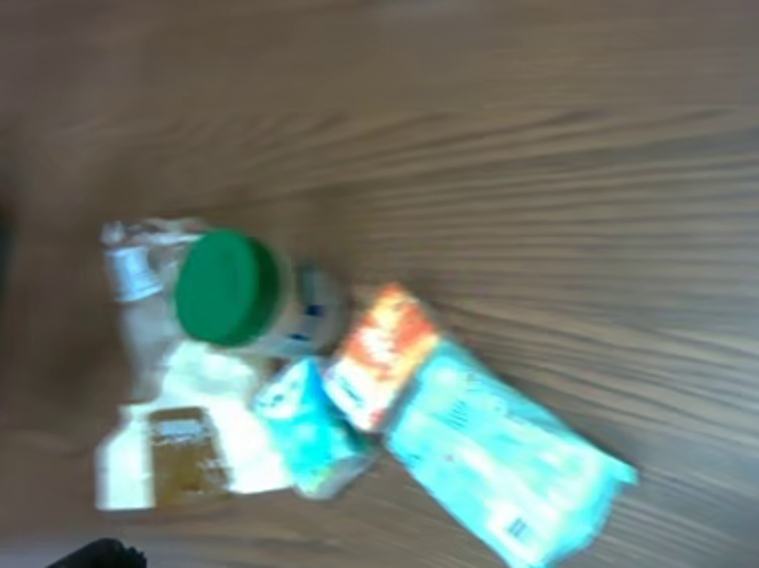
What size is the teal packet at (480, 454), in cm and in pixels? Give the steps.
Real size ≈ 11.8 cm
Edge pixels: (404, 401), (593, 535)
Size in pixels = √((593 - 404)² + (535 - 401)²) = 232 px
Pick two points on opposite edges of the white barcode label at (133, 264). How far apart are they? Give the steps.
Real size ≈ 3.7 cm
Edge pixels: (130, 246), (140, 298)
Size in pixels = √((140 - 130)² + (298 - 246)²) = 53 px
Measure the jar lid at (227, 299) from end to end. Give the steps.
Real size ≈ 6.2 cm
Edge pixels: (216, 344), (244, 235)
Size in pixels = √((244 - 216)² + (344 - 235)²) = 113 px
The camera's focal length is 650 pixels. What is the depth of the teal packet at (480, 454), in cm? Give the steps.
Distance from the camera = focal length × real size / size in pixels = 650 × 11.8 / 232 = 33.1 cm
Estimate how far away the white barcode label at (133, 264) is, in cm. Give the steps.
Distance from the camera = focal length × real size / size in pixels = 650 × 3.7 / 53 = 45.4 cm
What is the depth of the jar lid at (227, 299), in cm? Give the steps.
Distance from the camera = focal length × real size / size in pixels = 650 × 6.2 / 113 = 35.7 cm
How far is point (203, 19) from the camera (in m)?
0.552
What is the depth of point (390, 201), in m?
0.426
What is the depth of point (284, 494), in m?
0.425
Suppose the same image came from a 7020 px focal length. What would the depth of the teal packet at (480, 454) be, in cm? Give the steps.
Distance from the camera = focal length × real size / size in pixels = 7020 × 11.8 / 232 = 357.1 cm
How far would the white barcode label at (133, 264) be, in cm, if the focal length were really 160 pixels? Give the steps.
Distance from the camera = focal length × real size / size in pixels = 160 × 3.7 / 53 = 11.2 cm
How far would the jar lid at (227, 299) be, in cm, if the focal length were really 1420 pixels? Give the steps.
Distance from the camera = focal length × real size / size in pixels = 1420 × 6.2 / 113 = 77.9 cm
